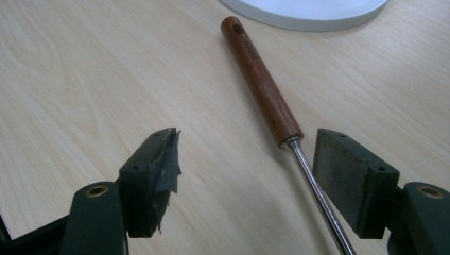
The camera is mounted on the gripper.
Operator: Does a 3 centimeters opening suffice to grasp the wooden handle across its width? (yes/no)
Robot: Yes.
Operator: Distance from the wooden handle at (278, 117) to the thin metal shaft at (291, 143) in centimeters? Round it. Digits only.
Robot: 2
